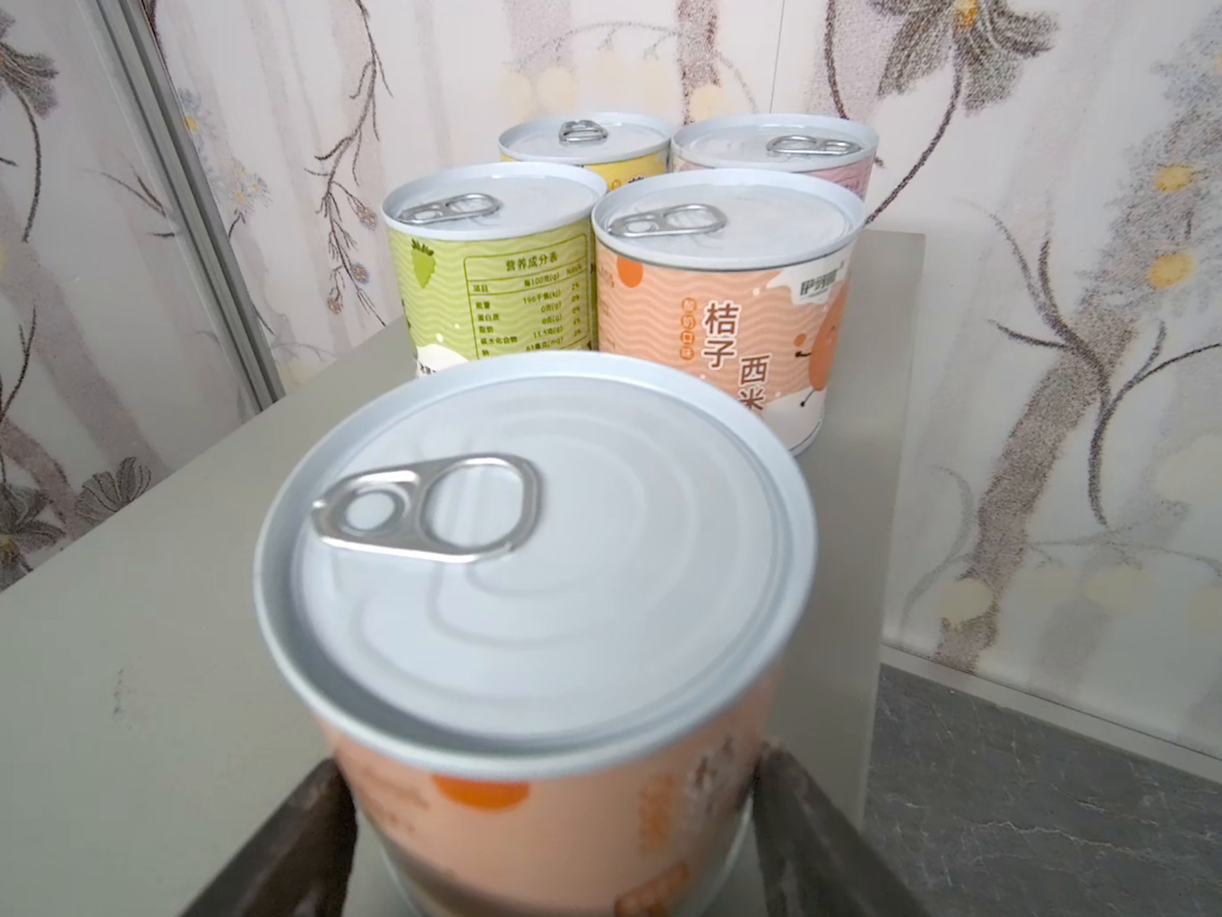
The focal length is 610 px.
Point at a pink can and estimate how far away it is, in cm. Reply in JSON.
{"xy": [813, 144], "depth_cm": 22.8}
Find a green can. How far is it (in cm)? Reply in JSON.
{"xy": [490, 230], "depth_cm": 18.0}
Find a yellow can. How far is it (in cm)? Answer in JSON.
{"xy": [622, 144], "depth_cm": 25.5}
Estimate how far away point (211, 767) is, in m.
0.124
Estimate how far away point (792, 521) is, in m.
0.079
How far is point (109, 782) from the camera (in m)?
0.123
